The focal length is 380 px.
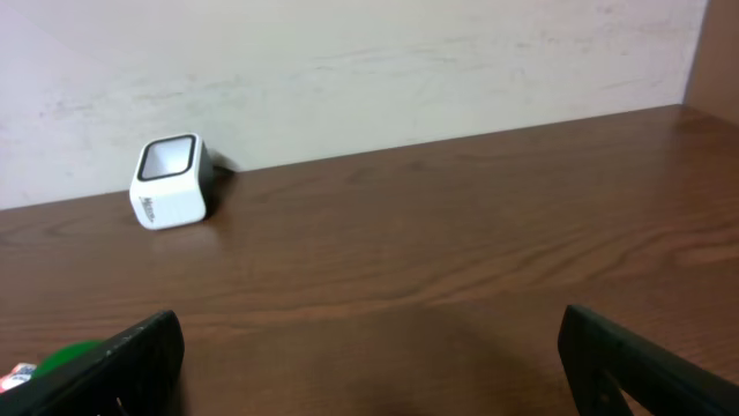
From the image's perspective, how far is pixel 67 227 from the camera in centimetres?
53.6

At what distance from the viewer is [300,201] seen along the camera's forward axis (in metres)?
0.497

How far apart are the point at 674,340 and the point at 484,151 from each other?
33.6 cm

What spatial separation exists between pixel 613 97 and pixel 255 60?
54.3cm

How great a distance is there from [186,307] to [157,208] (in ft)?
0.571

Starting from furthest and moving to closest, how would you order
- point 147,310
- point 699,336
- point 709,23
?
point 709,23
point 147,310
point 699,336

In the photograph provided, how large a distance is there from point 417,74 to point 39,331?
1.748ft

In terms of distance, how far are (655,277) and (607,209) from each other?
102 mm

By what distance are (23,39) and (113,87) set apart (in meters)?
0.116

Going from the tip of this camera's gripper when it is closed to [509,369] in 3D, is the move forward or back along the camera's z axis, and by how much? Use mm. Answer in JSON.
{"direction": "forward", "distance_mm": 158}

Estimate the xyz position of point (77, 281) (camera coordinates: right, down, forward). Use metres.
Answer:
(-0.325, 0.084, 0.418)

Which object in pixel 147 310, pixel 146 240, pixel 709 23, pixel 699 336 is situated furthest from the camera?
pixel 709 23

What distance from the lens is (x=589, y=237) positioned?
352 millimetres

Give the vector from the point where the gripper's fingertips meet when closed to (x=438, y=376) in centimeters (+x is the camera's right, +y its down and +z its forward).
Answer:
(5.0, 8.2, 16.2)

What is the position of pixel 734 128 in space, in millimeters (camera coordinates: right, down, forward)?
(490, -103, 494)

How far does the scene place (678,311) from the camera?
0.269m

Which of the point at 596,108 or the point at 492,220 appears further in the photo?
the point at 596,108

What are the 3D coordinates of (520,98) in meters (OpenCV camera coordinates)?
(0.235, -0.164, 0.569)

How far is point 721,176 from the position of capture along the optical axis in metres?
0.406

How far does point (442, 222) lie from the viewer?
0.410m

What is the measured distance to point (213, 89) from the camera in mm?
543

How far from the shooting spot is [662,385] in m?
0.063

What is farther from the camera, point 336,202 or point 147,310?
point 336,202

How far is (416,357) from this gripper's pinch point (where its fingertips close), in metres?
0.197

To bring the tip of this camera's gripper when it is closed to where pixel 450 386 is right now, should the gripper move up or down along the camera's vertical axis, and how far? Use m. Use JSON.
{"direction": "down", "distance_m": 0.086}

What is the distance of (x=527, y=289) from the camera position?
0.309 metres

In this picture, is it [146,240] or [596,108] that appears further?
[596,108]
